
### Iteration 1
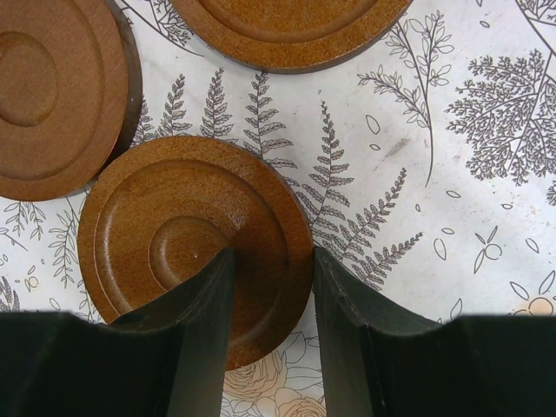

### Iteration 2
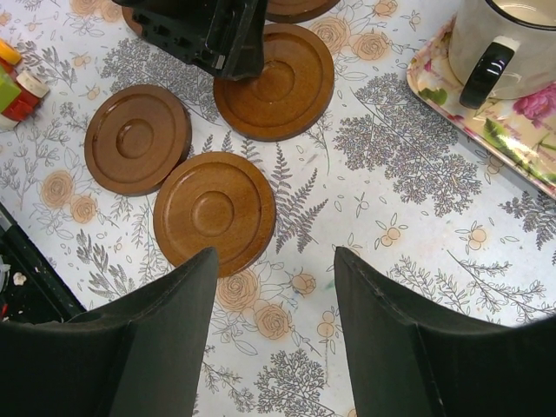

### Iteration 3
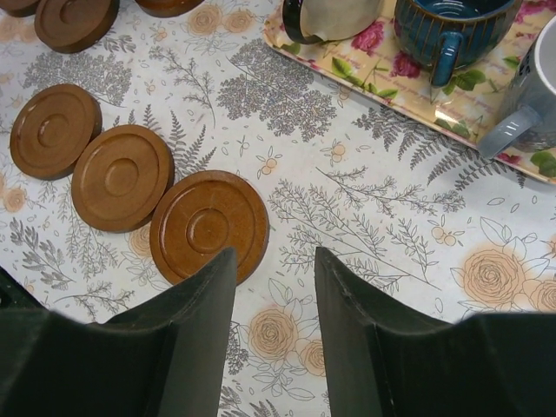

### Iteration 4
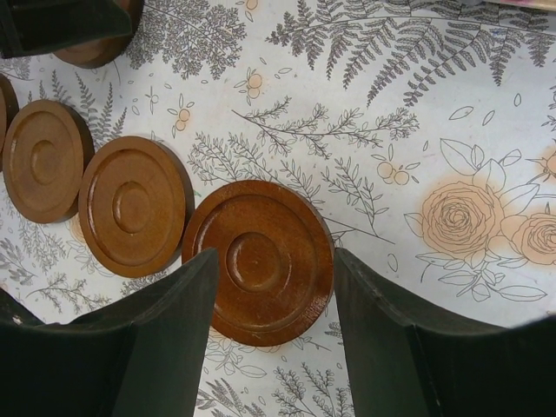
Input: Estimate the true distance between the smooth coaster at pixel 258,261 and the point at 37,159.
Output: The direct distance between the smooth coaster at pixel 258,261 and the point at 37,159 works out to 23.6 cm.
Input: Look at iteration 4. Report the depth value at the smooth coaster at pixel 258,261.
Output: From where the picture was taken, the smooth coaster at pixel 258,261 is about 22.9 cm away.
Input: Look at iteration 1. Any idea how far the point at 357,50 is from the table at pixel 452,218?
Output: In the real scene, the point at 357,50 and the table at pixel 452,218 are separated by 7.7 cm, point to point.
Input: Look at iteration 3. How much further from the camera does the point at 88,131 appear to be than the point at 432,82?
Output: Measured from the camera, the point at 88,131 sits behind the point at 432,82 by 10.0 cm.
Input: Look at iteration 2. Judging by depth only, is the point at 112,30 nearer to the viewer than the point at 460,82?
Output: no
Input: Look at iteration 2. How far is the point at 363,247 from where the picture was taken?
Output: The point at 363,247 has a depth from the camera of 26.9 cm.
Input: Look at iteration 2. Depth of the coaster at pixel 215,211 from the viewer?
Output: The distance between the lens and the coaster at pixel 215,211 is 29.5 cm.
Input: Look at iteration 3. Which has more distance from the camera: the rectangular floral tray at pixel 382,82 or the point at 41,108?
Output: Between the point at 41,108 and the rectangular floral tray at pixel 382,82, the object deeper in the scene is the point at 41,108.
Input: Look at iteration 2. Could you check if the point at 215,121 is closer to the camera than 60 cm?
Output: yes
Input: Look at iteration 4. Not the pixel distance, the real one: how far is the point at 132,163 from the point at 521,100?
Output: In the real scene, the point at 132,163 and the point at 521,100 are separated by 25.4 cm, point to point.
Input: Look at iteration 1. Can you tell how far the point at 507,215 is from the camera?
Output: From the lens, the point at 507,215 is about 13.7 cm away.
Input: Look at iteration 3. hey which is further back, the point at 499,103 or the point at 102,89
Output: Out of the point at 499,103 and the point at 102,89, the one further from the camera is the point at 102,89.
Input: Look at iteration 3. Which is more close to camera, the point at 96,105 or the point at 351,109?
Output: Between the point at 351,109 and the point at 96,105, the nearer to the camera turns out to be the point at 351,109.
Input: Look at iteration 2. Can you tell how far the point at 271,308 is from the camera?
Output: The scene depth at the point at 271,308 is 27.6 cm.
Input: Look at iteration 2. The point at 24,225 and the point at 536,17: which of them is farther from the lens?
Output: Between the point at 536,17 and the point at 24,225, the one that lies farther from the camera is the point at 24,225.
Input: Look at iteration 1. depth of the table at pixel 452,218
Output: From the look of it, the table at pixel 452,218 is 14.1 cm from the camera.
